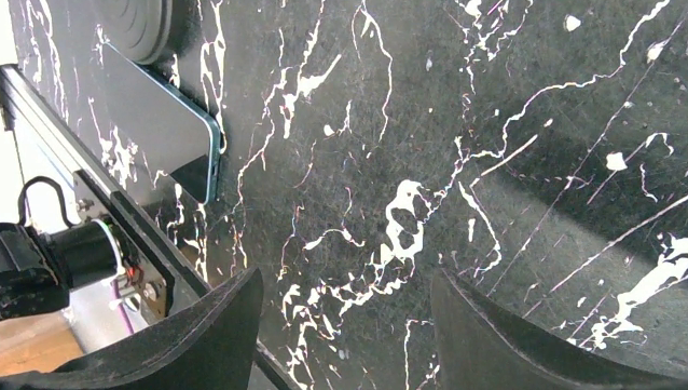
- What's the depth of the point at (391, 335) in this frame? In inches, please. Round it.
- 10 in, roughly.
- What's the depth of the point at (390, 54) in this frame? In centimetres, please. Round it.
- Somewhere near 21 cm.
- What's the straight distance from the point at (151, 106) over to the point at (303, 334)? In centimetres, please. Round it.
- ~20 cm
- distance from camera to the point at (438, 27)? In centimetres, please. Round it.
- About 19 cm from the camera.
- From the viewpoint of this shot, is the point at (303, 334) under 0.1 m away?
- no
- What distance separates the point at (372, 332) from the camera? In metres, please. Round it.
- I'd say 0.27 m.
